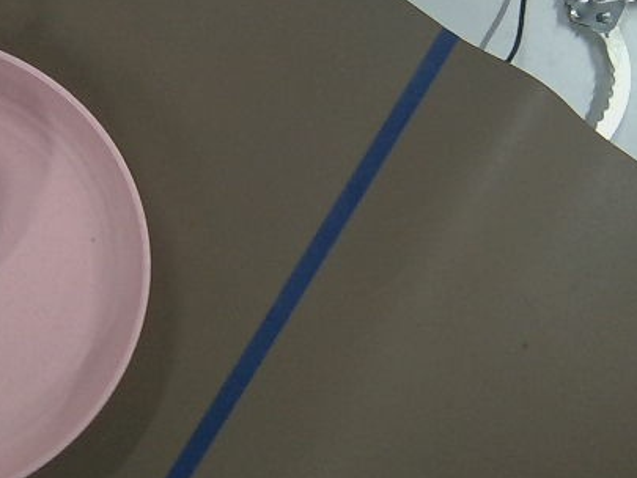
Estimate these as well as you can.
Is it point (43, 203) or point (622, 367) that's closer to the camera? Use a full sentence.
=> The nearer to the camera, of point (43, 203) and point (622, 367), is point (43, 203).
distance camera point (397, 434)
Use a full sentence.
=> The distance between the lens and point (397, 434) is 14.5 inches.
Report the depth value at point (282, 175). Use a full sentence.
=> The z-distance from the camera to point (282, 175) is 13.8 inches.
